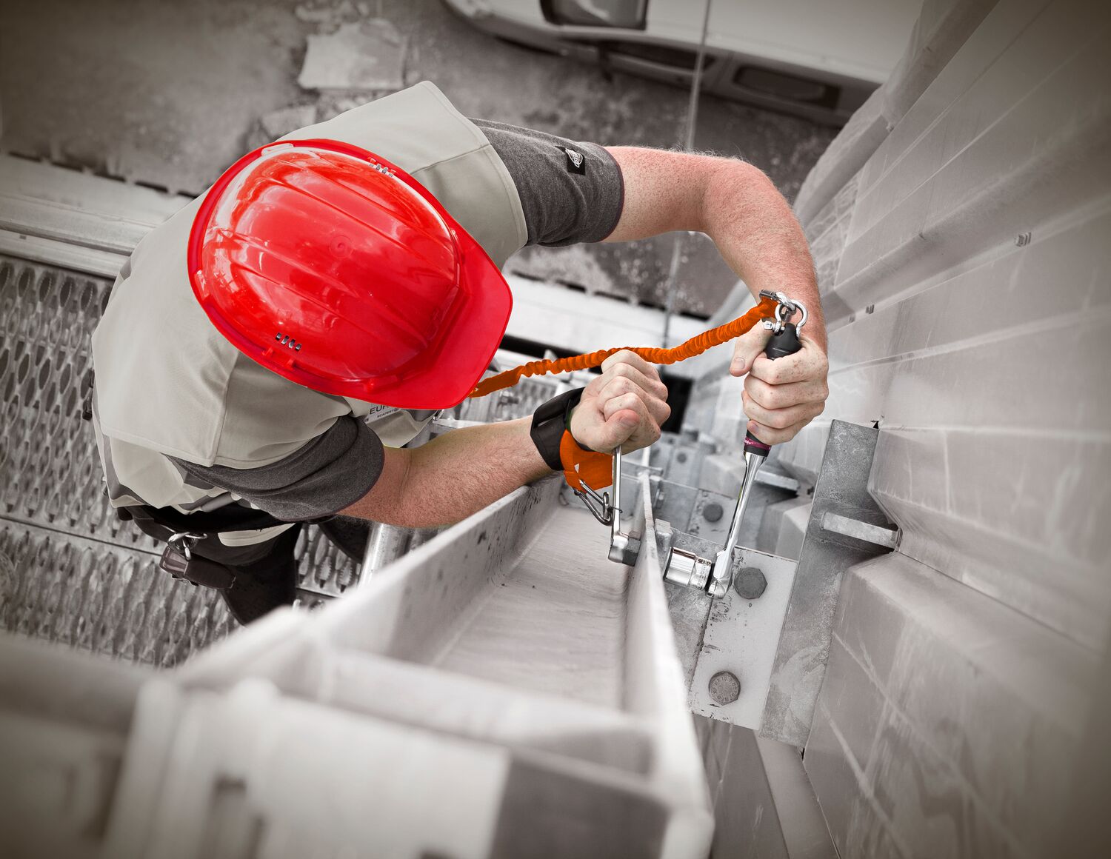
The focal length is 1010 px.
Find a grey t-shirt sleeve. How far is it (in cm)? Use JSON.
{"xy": [306, 474], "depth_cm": 105.8}
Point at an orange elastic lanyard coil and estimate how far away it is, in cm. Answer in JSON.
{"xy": [595, 460], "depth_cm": 108.2}
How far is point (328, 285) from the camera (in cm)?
92.8
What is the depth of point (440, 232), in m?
0.98
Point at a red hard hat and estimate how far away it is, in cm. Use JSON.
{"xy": [347, 275], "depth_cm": 92.9}
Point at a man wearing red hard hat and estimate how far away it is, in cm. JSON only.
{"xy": [392, 328], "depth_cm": 97.3}
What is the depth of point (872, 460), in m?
0.91
